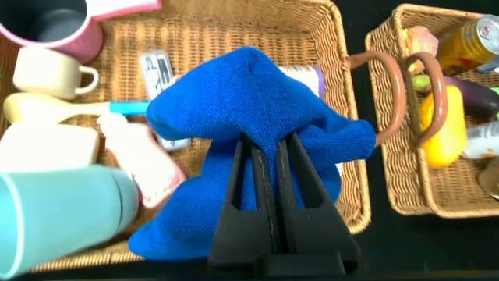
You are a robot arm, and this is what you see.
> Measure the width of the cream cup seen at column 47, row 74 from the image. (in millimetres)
About 45 millimetres.
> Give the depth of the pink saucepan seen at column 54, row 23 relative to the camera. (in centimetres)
About 28.4 centimetres.
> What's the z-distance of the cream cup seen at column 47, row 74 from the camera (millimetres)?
About 247 millimetres.
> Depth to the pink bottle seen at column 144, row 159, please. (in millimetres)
About 265 millimetres.
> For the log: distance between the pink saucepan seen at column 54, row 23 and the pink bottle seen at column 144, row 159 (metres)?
About 0.191 metres.
